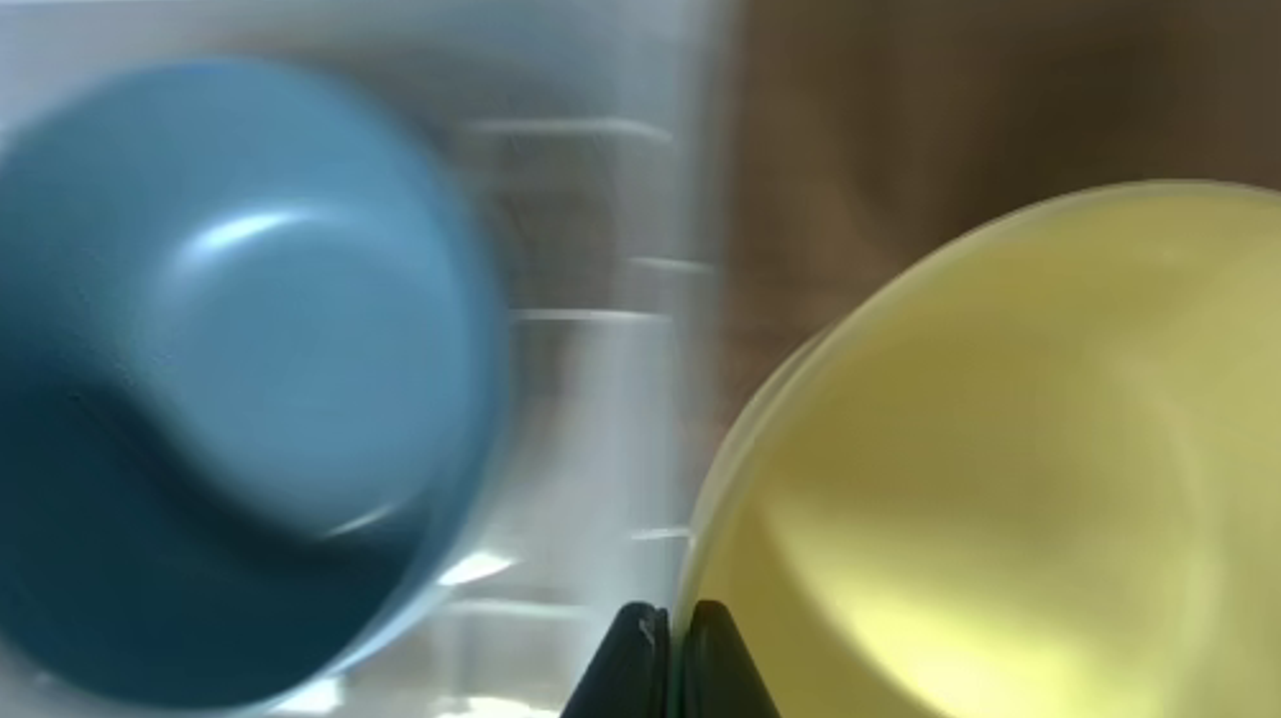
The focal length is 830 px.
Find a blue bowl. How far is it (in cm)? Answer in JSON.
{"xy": [208, 359], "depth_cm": 27.3}
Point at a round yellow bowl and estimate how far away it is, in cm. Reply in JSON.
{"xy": [1090, 553], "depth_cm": 12.9}
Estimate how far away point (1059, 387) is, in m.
0.125
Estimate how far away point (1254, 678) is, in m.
0.125
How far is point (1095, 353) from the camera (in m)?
0.124
